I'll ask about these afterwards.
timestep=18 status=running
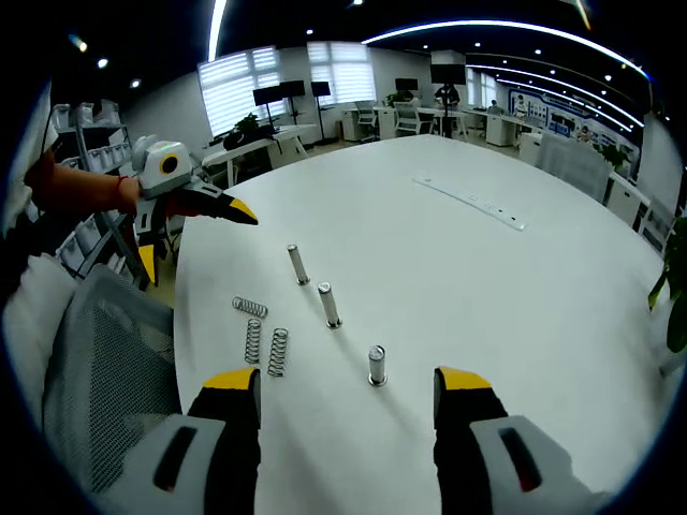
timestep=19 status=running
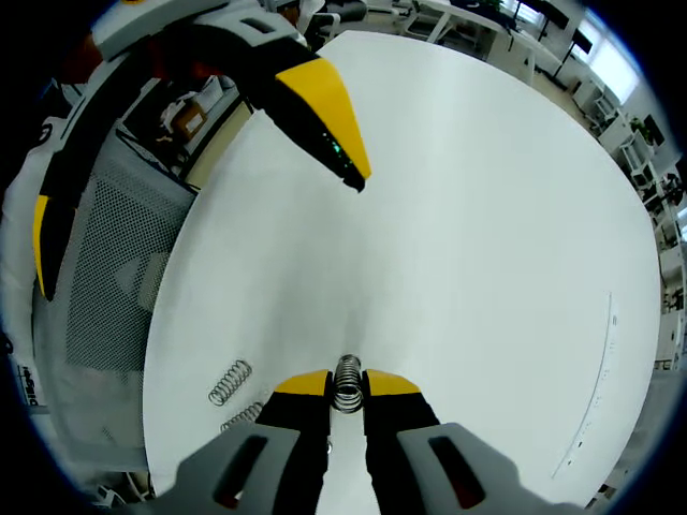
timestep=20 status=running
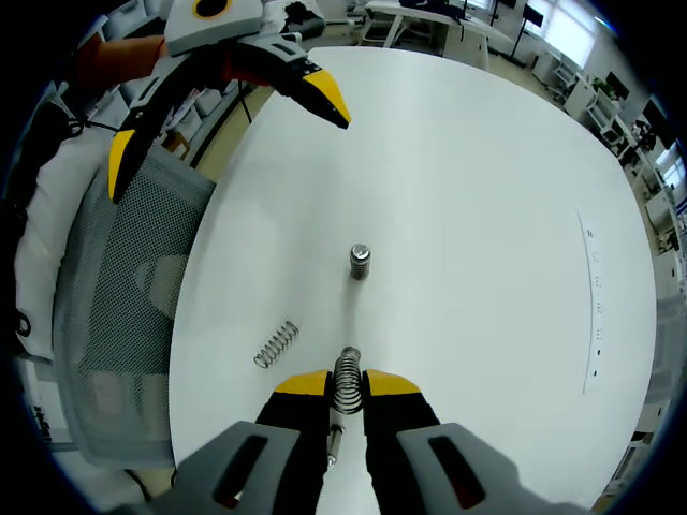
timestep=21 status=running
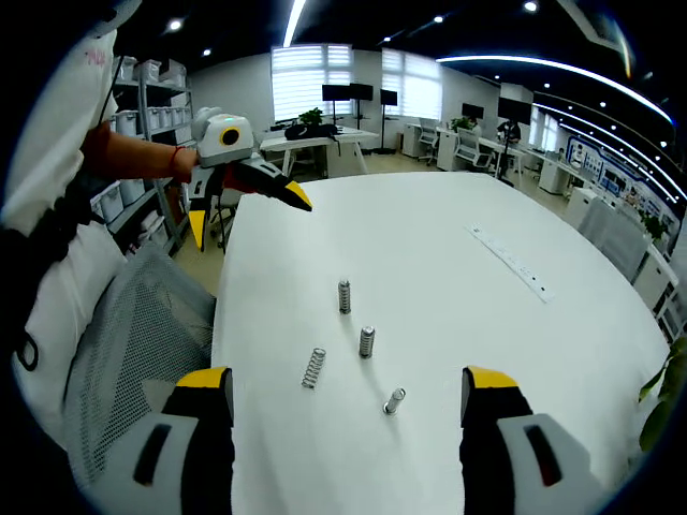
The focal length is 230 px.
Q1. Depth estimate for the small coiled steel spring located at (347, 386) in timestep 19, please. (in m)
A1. Around 0.100 m.

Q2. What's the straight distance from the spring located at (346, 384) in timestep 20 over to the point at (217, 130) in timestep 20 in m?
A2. ~1.975 m

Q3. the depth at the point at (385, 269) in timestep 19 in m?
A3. The point at (385, 269) in timestep 19 sits about 0.181 m away.

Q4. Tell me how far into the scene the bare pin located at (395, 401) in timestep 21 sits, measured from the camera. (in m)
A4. The depth is 0.185 m.

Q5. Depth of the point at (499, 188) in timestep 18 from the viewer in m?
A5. It's roughly 0.469 m from the lens.

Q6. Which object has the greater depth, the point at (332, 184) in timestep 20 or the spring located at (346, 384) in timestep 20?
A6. The point at (332, 184) in timestep 20 is deeper.

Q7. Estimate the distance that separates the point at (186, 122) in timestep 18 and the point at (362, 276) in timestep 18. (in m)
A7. They're about 4.727 m apart.

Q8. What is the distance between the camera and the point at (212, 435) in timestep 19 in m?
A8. 0.147 m, roughly.

